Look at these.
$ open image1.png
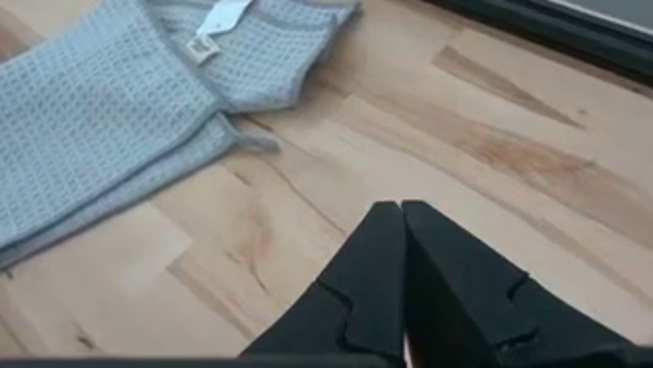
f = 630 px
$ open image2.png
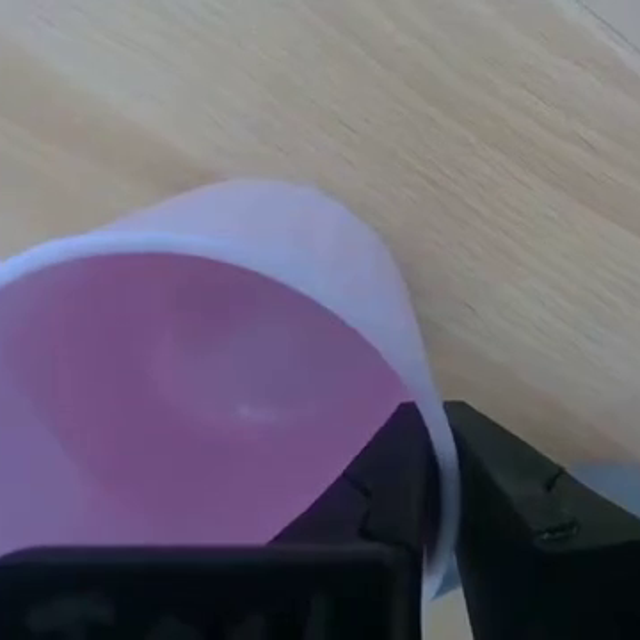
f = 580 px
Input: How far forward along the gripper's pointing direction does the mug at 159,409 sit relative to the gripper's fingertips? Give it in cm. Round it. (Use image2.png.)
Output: 3
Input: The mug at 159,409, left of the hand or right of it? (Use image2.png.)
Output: left
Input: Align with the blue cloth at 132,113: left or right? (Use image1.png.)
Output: left
